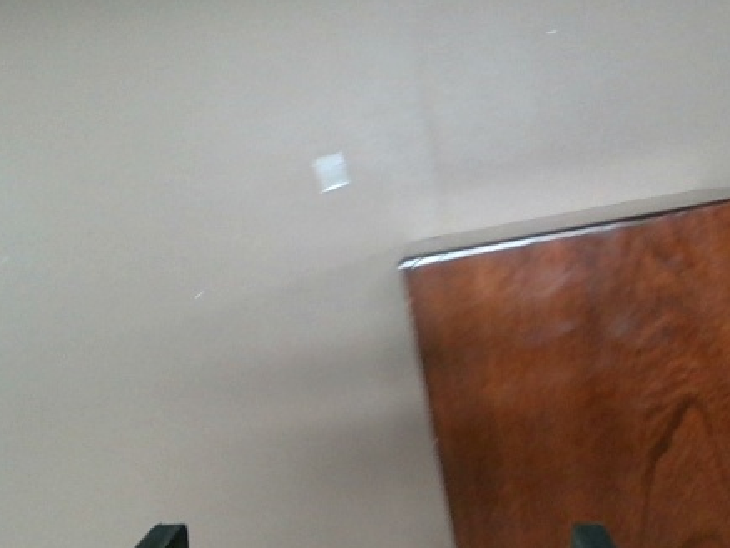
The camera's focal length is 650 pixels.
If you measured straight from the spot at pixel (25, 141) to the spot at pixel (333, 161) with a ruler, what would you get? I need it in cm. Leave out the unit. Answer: 28.1
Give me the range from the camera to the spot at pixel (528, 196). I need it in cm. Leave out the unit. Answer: 57.6
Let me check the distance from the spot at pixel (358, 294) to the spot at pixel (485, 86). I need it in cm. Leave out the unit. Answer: 21.9
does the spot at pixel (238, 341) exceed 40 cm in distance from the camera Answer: yes
